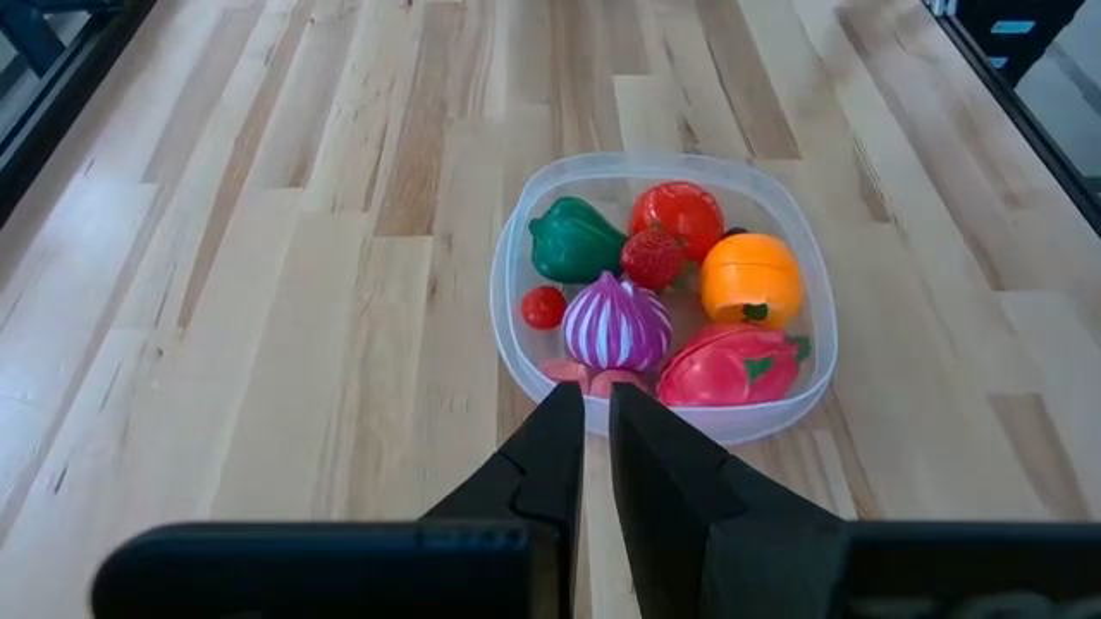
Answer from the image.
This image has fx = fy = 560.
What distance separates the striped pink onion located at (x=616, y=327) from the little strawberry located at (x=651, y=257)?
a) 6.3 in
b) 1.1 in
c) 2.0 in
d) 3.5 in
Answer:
c
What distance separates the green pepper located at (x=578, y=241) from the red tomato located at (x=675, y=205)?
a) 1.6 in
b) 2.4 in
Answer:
b
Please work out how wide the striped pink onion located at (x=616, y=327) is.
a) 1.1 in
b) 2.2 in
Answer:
b
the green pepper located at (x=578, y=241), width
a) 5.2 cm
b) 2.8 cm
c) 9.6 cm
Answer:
a
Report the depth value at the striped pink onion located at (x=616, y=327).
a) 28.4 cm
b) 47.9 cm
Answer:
a
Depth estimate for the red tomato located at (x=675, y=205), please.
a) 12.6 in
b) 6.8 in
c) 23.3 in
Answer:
a
